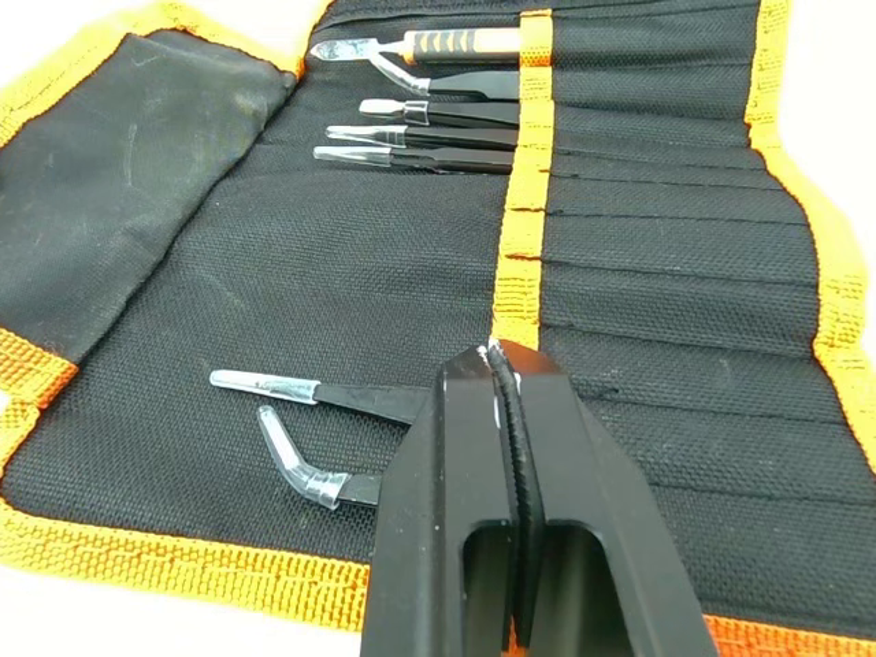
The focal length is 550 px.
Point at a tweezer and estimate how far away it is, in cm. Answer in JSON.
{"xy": [470, 160], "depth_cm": 15.4}
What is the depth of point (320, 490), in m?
0.096
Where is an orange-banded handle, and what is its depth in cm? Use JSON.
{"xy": [487, 44], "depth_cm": 17.5}
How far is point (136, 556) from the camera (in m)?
0.089
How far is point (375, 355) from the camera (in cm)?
11.4
